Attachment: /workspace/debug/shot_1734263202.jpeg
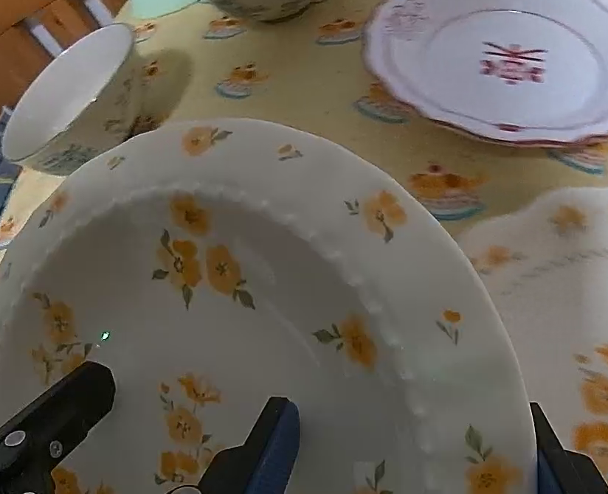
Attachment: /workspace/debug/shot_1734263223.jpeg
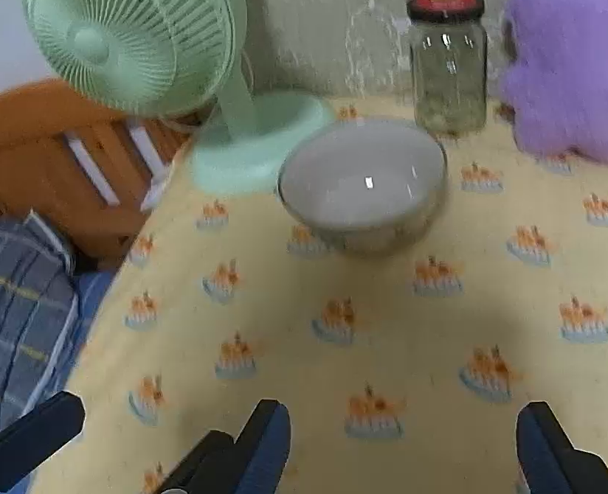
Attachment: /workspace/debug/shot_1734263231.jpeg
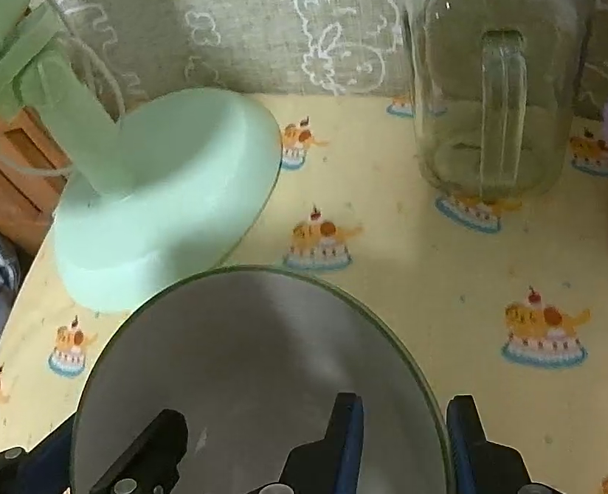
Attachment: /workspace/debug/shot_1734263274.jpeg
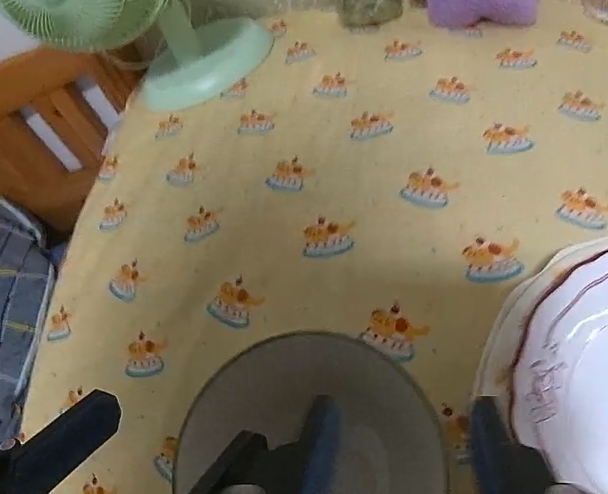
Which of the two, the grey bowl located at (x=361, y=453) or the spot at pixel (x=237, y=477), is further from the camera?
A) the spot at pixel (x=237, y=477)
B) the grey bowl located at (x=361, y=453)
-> B)
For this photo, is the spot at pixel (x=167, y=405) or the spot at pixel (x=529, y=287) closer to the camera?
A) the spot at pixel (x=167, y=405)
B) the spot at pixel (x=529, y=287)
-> B)
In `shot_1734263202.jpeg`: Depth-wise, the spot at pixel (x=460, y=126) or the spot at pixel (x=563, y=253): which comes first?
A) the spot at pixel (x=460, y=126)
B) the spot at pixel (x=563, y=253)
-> B)
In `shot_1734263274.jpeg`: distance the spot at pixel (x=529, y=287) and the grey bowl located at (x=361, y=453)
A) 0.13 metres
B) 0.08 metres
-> A)
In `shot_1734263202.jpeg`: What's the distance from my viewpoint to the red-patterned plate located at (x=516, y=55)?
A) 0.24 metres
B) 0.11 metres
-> A)
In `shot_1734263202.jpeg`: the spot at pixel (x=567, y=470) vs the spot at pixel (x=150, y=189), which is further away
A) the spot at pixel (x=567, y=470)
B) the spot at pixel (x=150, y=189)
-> B)
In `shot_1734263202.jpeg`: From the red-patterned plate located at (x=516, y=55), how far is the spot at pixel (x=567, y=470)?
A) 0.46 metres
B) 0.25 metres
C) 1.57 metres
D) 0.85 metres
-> B)
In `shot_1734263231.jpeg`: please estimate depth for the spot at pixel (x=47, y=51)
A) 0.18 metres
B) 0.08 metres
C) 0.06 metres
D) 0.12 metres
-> A)
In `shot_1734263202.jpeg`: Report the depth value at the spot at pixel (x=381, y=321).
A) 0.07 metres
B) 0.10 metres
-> B)
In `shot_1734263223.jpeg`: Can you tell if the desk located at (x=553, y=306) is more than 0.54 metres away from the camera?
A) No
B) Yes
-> A)
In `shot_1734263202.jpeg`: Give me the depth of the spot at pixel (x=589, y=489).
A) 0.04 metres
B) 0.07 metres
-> B)
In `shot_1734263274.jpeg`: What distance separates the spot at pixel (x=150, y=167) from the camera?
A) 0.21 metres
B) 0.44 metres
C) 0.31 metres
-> B)
